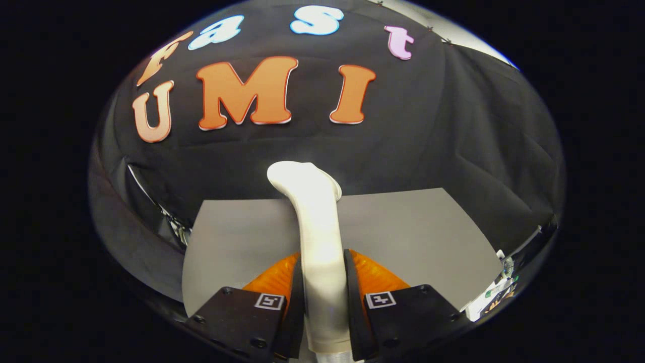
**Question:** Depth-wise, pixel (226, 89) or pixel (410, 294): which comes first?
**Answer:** Pixel (410, 294)

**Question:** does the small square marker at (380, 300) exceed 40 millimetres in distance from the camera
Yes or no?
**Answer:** Yes

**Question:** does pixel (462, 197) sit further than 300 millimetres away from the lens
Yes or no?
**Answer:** Yes

